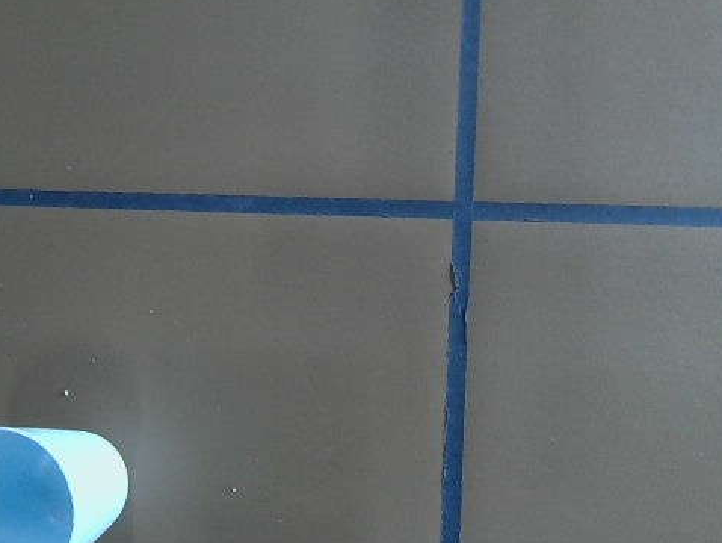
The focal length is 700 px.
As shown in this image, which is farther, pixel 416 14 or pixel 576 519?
pixel 416 14

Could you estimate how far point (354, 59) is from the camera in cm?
39.6

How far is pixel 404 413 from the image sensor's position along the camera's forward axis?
0.372m

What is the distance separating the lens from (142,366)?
0.383m

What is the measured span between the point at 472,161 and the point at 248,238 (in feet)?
0.426

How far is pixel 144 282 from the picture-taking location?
38.9 centimetres

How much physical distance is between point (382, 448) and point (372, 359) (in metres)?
0.048

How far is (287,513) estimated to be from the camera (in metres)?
0.369

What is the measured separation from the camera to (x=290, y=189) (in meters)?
0.389

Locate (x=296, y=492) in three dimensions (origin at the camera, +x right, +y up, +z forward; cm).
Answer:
(-3.4, -11.8, 37.0)

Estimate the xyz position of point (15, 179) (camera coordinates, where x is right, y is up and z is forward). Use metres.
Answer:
(-0.201, 0.054, 0.400)

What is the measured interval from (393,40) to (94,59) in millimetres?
174

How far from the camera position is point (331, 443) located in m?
0.372

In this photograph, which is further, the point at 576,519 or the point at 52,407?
the point at 52,407

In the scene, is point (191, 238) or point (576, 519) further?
point (191, 238)

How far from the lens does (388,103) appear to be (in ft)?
1.285

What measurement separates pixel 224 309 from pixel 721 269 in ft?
0.866

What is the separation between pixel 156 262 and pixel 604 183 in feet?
0.816

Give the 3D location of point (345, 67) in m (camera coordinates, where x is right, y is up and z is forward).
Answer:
(-0.009, 0.114, 0.395)

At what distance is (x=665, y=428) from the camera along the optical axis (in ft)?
1.191

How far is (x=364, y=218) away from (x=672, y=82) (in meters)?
0.180
